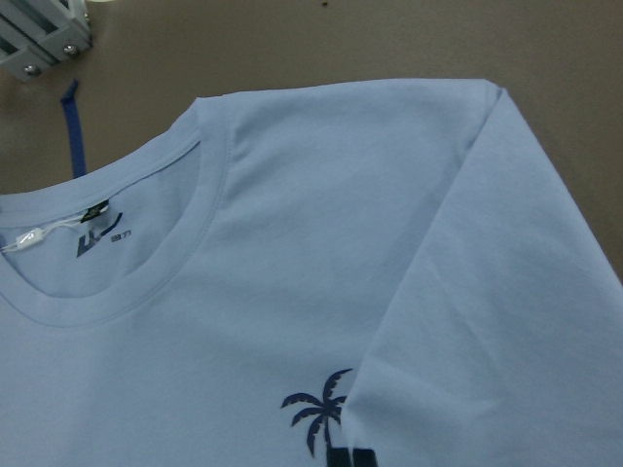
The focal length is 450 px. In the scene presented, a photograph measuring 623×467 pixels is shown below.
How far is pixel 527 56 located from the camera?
0.233 m

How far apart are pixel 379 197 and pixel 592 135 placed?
105mm

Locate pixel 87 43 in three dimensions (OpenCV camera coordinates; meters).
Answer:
(-0.155, -0.130, 0.308)

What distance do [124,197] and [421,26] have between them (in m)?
0.201

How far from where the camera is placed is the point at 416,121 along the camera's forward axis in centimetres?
23.8

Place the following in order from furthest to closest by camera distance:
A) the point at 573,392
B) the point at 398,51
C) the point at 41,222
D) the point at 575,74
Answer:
the point at 41,222 → the point at 398,51 → the point at 575,74 → the point at 573,392

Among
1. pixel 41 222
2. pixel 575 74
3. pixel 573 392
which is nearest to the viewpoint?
pixel 573 392

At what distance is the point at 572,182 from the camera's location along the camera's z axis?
21.0 cm

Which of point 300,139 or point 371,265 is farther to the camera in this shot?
point 300,139

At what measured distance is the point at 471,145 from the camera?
0.735ft

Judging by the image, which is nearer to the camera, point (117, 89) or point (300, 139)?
point (300, 139)

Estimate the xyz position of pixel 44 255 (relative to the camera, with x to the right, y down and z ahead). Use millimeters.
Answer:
(-166, 14, 278)

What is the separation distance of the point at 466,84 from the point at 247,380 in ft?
0.621

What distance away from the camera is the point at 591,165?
210 millimetres

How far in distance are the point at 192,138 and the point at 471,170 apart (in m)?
0.162

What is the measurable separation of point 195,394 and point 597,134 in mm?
234

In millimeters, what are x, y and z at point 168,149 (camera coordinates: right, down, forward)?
(-88, -51, 276)

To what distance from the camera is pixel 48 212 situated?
0.939 ft

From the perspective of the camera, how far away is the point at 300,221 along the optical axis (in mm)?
239

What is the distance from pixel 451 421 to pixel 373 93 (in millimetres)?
169

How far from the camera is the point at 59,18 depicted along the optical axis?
0.939 feet

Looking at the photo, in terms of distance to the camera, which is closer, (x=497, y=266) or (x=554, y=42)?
(x=497, y=266)

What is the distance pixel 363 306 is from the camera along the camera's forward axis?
0.215m
